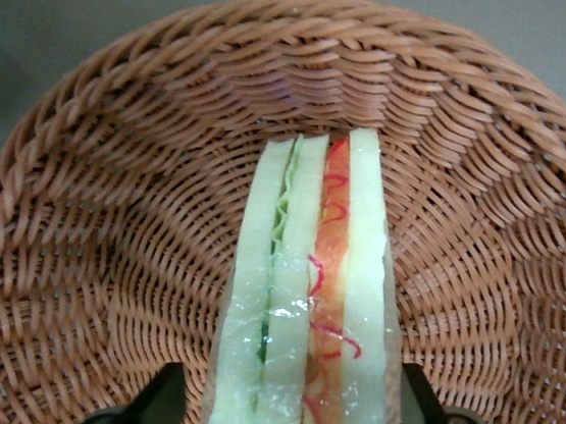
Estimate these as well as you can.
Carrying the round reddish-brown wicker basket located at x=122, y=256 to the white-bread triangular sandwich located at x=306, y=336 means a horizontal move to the right in the frame.
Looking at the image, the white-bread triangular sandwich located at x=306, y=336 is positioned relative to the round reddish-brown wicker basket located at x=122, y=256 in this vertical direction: down.
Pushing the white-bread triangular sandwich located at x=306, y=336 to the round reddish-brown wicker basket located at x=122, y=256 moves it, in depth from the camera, farther
